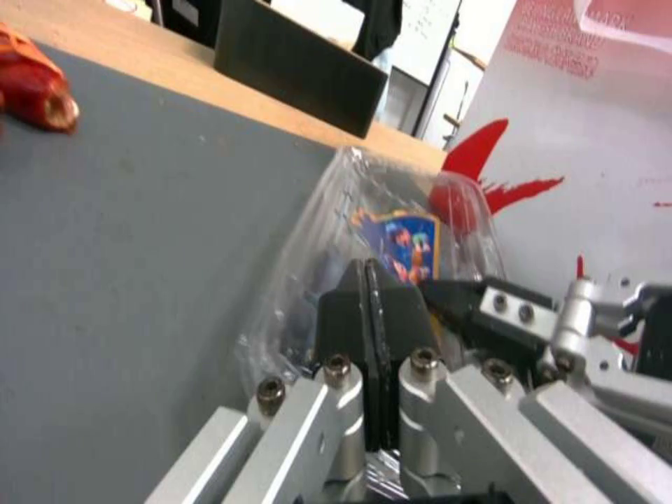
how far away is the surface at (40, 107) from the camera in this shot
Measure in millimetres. 174 millimetres
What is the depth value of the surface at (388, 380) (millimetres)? 103 millimetres
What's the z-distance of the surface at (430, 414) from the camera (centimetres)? 9.0 centimetres
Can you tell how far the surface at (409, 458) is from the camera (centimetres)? 9.9 centimetres
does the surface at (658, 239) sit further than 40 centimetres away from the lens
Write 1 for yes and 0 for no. 0
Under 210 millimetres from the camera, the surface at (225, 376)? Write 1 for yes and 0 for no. 1
